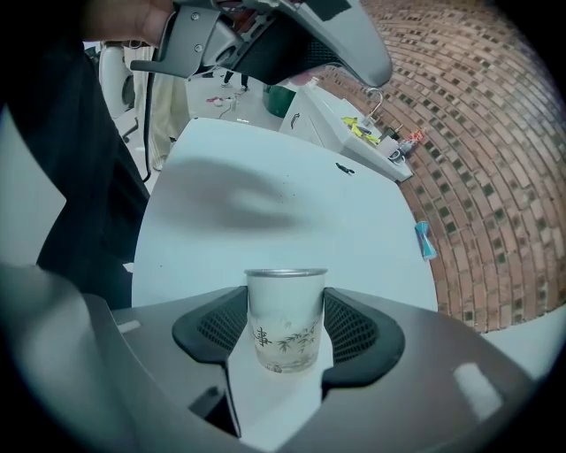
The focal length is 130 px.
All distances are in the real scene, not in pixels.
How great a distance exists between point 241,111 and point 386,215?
2.408 meters

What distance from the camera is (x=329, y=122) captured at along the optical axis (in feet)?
1.502

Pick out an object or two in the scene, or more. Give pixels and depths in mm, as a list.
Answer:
- small white cup (284, 318): 87 mm

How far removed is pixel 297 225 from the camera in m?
0.189

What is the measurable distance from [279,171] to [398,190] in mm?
576

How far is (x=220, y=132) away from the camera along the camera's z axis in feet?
0.696

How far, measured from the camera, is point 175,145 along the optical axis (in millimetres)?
164

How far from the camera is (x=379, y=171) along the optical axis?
52.6 cm

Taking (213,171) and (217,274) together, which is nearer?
(217,274)

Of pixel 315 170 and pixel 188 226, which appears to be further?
pixel 315 170

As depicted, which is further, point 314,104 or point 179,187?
point 314,104

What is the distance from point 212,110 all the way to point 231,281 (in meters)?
2.473

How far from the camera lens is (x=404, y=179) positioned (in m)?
0.561

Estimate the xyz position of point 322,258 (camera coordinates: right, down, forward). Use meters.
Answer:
(0.054, 0.050, 0.181)

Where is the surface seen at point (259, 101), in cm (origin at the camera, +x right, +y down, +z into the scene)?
(-49.5, -244.0, 209.1)

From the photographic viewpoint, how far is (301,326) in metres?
0.088

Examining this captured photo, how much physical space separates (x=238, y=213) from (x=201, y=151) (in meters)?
0.128

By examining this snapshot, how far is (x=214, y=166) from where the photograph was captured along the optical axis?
0.577ft
